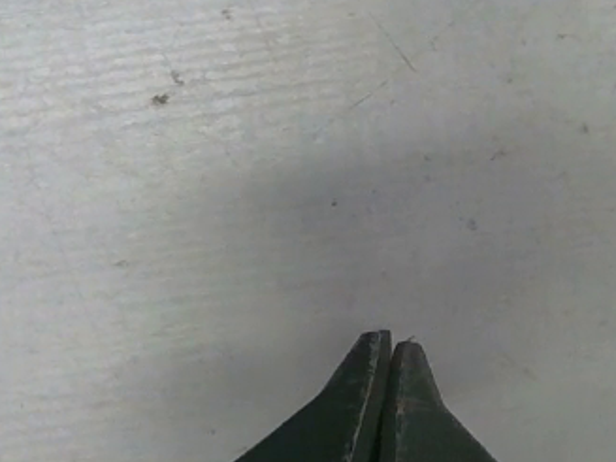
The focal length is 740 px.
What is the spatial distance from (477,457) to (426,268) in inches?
4.37

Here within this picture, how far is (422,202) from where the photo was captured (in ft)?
0.628

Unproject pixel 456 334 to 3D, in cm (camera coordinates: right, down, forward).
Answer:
(4.0, 2.8, 19.6)

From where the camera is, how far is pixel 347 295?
19.3 centimetres

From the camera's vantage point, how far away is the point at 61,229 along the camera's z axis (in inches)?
7.35

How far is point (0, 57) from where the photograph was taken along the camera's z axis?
0.597 feet

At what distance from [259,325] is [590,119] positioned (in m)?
0.103

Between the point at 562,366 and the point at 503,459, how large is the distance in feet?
0.101

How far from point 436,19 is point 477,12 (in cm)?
1.1

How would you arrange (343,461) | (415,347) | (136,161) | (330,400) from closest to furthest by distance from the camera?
(343,461) → (330,400) → (415,347) → (136,161)

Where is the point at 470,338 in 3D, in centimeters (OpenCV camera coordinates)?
(4.4, 2.9, 19.6)

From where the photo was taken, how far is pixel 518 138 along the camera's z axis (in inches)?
7.52

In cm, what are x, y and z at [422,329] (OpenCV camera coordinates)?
(3.1, 2.6, 19.5)

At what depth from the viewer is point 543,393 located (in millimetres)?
199

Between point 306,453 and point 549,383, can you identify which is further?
point 549,383

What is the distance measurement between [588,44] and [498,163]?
0.130 feet

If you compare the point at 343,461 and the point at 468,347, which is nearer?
the point at 343,461

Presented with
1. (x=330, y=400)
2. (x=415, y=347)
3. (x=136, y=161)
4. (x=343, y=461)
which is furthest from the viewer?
(x=136, y=161)

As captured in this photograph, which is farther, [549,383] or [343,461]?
[549,383]

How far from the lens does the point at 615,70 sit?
191mm

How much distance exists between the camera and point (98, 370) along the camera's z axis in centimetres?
19.1

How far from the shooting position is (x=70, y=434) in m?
0.192

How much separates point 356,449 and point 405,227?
0.359ft
